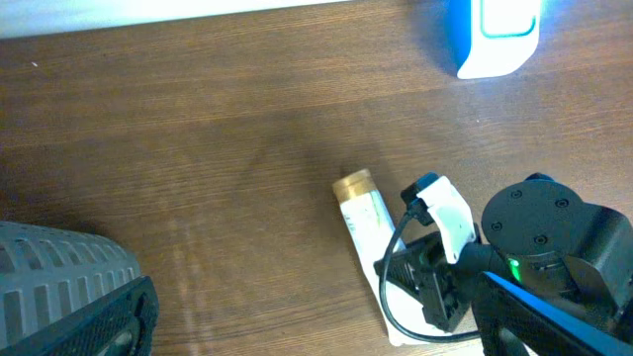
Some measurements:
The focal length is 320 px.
| the tan cap offset from gripper (L/R) | Right: 3.9 cm. |
| the tan cap ahead of fingertips along the tool axis | 26.9 cm. |
